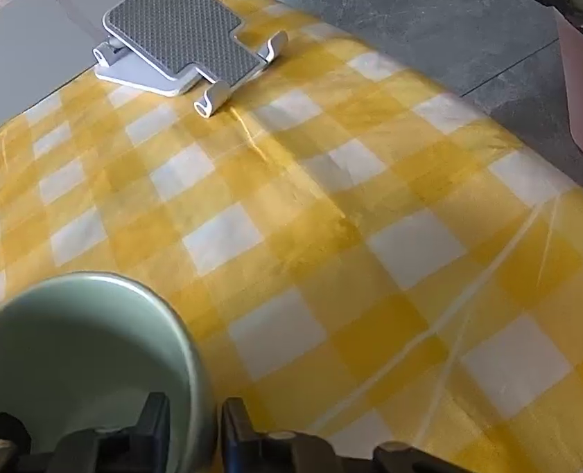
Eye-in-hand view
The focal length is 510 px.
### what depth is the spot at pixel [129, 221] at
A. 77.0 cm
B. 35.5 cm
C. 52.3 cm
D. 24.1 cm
D

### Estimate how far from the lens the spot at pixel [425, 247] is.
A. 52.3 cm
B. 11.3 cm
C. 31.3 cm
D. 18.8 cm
D

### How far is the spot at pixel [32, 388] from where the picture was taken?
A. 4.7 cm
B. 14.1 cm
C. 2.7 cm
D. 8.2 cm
B

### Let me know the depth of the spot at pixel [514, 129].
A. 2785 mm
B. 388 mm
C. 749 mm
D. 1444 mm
C

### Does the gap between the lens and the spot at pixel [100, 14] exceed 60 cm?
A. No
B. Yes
B

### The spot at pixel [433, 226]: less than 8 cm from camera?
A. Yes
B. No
B

